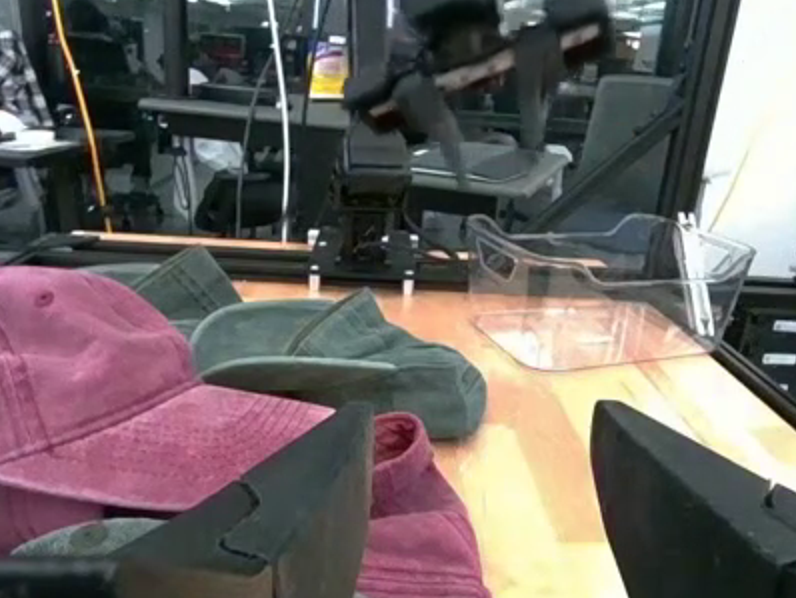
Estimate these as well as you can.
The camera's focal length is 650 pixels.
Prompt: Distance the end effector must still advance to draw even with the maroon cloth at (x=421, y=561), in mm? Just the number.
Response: 153

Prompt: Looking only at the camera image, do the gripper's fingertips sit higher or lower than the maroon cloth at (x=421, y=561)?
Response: higher

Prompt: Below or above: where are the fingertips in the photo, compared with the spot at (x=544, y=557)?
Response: above

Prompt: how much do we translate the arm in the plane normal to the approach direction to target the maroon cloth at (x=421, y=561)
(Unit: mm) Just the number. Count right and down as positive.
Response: (-15, 158)

